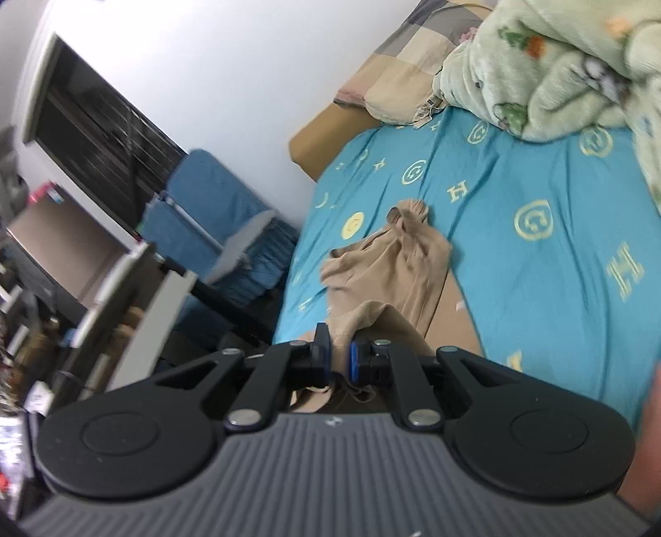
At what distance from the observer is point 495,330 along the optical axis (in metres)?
0.301

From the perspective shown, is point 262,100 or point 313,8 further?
point 262,100

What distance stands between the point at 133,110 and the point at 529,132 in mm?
1835

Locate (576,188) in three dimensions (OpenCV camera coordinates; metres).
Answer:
(0.332, -0.094, 0.321)

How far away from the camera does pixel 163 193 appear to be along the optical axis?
1.611 meters

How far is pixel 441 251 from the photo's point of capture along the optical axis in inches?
16.19

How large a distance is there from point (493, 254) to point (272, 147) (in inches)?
48.23

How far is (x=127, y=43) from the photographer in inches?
38.87

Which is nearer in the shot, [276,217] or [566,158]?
[566,158]

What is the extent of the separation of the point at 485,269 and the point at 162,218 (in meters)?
1.748

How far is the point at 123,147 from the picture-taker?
1.487m

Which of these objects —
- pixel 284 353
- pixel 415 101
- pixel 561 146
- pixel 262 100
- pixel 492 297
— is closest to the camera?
pixel 284 353

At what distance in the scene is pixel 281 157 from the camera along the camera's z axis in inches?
54.81

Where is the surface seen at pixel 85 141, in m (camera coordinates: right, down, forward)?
(-1.677, -0.770, 1.430)

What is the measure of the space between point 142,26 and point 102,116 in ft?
2.336

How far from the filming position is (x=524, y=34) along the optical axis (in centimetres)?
30.9

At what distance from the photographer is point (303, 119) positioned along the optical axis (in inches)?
49.72

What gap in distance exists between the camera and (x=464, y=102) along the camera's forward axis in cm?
56.7

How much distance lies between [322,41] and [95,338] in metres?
1.322

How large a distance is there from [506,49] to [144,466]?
0.570 meters

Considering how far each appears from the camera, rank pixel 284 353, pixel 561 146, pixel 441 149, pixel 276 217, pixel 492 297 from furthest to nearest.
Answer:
pixel 276 217
pixel 441 149
pixel 561 146
pixel 492 297
pixel 284 353

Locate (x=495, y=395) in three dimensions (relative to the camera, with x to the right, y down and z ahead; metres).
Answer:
(0.037, 0.033, 0.060)
